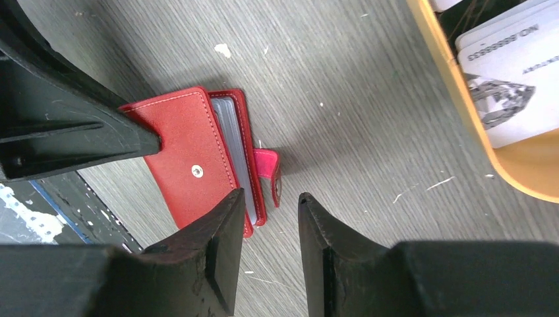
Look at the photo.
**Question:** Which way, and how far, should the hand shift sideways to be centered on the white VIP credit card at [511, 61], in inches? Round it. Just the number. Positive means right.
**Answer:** 4

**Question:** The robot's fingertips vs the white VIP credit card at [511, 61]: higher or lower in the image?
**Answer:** lower

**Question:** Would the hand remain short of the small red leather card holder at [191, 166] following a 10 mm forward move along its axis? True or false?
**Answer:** true

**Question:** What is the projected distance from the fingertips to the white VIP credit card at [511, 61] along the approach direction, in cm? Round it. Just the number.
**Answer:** 3

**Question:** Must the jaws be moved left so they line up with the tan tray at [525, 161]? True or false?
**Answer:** false

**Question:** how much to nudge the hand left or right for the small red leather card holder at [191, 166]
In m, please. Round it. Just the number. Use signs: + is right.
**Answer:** -0.05

